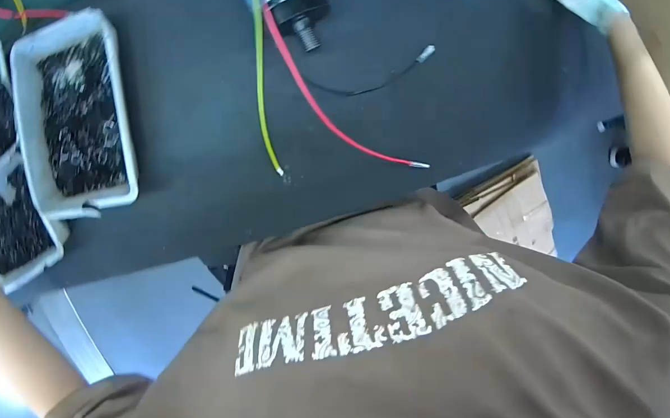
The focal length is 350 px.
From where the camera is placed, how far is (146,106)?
0.313 m

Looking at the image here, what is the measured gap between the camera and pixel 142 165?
0.330 metres

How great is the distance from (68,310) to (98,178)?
3.886 feet

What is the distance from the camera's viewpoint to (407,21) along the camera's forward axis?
350 millimetres

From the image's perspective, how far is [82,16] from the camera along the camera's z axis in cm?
23.3

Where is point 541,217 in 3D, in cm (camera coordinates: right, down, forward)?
(80.7, 4.5, 116.9)

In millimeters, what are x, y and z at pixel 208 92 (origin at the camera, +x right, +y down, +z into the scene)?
(-128, -118, 322)

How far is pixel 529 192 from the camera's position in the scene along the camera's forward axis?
45.56 inches

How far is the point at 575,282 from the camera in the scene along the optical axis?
0.700 feet

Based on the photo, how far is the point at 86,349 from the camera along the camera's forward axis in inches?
44.61

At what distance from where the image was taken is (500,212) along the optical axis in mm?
1152

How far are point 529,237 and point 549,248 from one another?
13.8 centimetres

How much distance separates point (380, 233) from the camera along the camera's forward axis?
378mm

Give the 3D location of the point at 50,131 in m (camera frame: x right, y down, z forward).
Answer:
(-0.319, -0.082, 0.283)

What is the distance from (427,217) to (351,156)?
114mm
